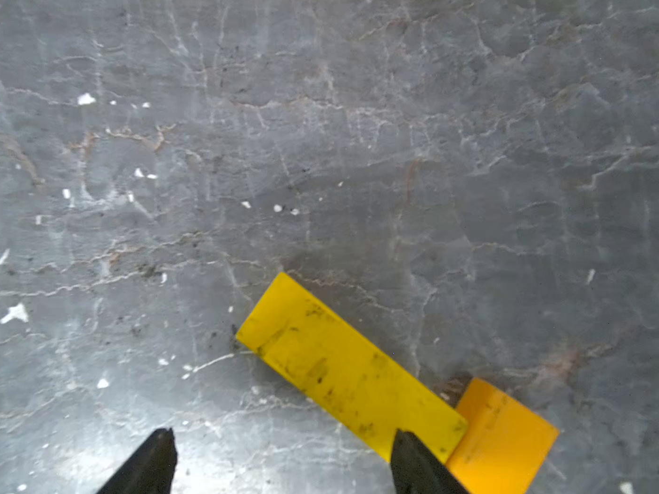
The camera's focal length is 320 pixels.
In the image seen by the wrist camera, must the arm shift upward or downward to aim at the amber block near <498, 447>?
down
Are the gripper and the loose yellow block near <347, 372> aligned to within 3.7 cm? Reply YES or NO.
YES
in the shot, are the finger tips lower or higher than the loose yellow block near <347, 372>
lower
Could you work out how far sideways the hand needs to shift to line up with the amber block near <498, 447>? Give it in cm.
right 7.9
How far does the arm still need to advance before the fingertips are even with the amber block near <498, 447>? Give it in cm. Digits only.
1.6
